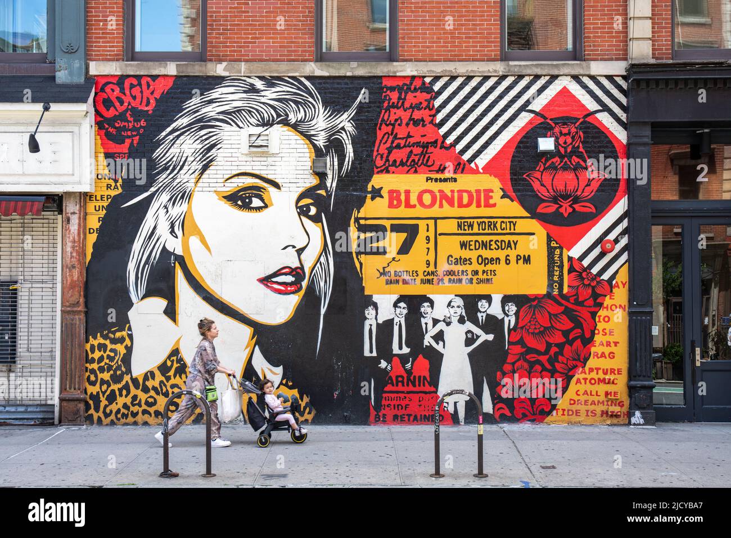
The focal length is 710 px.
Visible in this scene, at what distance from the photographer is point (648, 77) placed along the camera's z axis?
11188mm

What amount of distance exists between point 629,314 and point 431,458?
4.29 meters

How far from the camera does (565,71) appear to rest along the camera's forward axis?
37.6 ft

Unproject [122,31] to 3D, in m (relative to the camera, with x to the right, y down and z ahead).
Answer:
(-3.98, -3.90, 11.61)

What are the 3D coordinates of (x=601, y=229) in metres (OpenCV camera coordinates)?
(3.84, -0.63, 11.50)

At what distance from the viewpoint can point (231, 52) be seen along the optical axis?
38.1 feet

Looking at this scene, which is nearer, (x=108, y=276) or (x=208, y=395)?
(x=208, y=395)

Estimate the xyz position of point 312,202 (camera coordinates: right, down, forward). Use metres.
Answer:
(-0.86, -1.07, 11.52)

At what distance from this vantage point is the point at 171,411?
1141cm

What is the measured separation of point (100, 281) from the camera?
37.6 ft

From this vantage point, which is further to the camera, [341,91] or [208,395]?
[341,91]

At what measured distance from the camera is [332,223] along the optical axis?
11508 millimetres

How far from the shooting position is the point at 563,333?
11391mm

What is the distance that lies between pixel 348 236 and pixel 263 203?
149 centimetres

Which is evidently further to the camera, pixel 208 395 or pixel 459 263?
pixel 459 263

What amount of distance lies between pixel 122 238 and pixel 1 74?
10.8ft

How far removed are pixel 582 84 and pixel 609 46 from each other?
2.47ft

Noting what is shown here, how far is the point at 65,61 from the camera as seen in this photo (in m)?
11.5

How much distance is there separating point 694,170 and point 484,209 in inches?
144

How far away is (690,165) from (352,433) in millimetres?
7143

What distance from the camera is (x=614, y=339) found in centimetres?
1138
